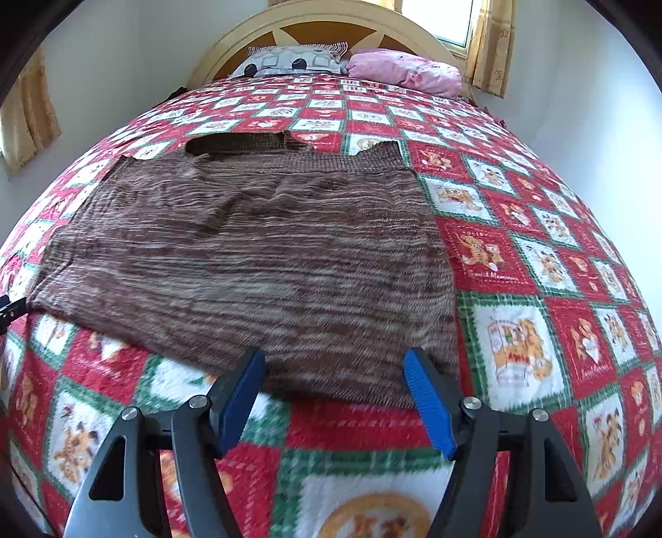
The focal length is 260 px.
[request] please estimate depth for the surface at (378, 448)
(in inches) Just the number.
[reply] 3.9
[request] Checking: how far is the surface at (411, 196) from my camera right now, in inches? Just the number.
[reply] 8.0
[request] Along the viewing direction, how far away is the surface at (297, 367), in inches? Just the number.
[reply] 4.6
